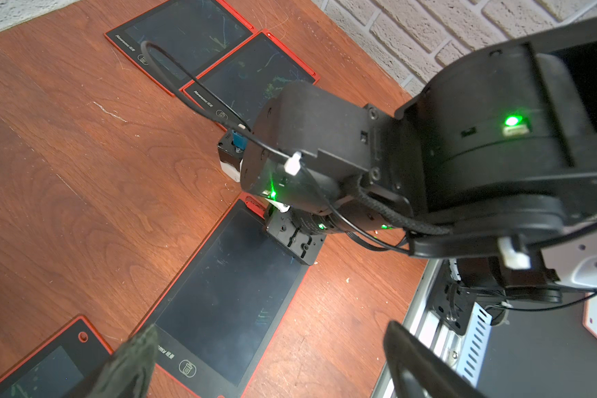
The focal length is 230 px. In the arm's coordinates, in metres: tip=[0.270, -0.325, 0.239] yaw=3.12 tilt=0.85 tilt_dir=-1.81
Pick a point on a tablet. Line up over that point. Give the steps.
Tablet: pixel (219, 310)
Spot straight below the gripper: (231, 302)
Offset right in the picture ≈ -0.014 m
Offset up in the picture ≈ -0.007 m
Picture right, in the arm's axes = (cos(yaw), sin(yaw)) = (cos(3.12), sin(3.12)) = (-1.000, 0.022)
Picture up, in the arm's axes = (-sin(yaw), cos(yaw)) = (-0.022, -1.000)
Move = offset right × picture right + offset up × picture up = -0.014 × (-1.000, 0.022) + (-0.007) × (-0.022, -1.000) = (0.014, 0.007) m
Target = tip + move = (0.270, -0.325) + (0.014, 0.007) = (0.284, -0.318) m
Distance to move = √(0.014² + 0.007²) = 0.016 m
Lined up before the move (within 0.02 m)? 0.016 < 0.02, so yes
